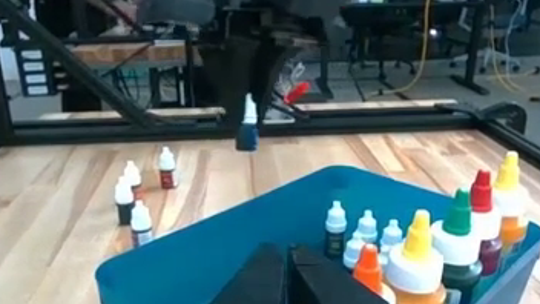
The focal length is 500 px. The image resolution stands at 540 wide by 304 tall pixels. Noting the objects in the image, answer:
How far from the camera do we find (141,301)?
1.050ft

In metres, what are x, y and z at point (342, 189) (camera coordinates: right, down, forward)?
(0.064, 0.034, 0.448)

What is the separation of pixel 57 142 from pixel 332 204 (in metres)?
0.524

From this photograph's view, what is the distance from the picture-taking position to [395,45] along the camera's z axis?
357.6cm

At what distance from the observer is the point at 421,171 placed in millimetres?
620

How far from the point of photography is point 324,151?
2.323 feet

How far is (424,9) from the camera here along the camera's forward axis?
3.404 metres

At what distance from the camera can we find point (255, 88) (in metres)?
0.417

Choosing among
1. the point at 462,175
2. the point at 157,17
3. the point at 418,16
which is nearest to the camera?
the point at 157,17

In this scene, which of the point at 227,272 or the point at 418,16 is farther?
the point at 418,16

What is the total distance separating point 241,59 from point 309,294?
32.8cm

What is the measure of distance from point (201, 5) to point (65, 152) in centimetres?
49.4

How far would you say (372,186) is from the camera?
1.442ft

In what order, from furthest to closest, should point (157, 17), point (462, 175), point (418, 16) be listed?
point (418, 16) → point (462, 175) → point (157, 17)

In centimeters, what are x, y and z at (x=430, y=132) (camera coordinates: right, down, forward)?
(24.3, -2.8, 77.6)

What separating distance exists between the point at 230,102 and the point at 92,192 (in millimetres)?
266

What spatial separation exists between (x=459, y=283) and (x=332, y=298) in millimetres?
231

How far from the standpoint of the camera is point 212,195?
22.23 inches

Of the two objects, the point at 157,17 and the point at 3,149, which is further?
the point at 3,149

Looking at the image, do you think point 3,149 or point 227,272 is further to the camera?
point 3,149

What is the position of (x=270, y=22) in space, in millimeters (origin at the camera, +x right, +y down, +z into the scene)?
(0, -98, 389)

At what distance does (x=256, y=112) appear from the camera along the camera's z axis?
0.424 meters

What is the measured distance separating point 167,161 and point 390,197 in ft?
0.918
